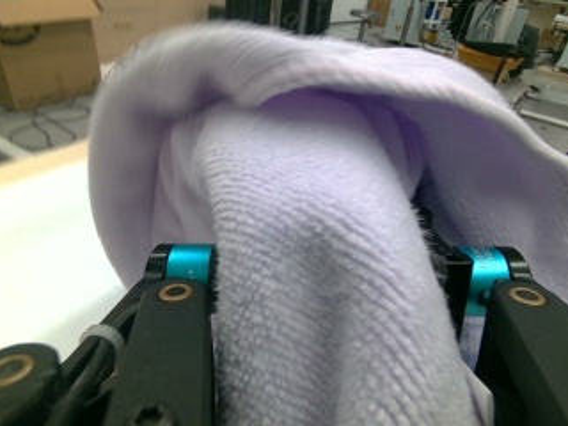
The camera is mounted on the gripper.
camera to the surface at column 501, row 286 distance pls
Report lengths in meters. It's 0.074 m away.
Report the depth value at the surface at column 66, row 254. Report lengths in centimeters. About 23.8 cm.
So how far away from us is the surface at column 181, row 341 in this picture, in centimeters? 6.0 cm, roughly.
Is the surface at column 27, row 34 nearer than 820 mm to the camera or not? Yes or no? No.
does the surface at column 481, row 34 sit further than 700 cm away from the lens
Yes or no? No.
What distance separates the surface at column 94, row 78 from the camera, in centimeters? It's about 216.8 cm away.
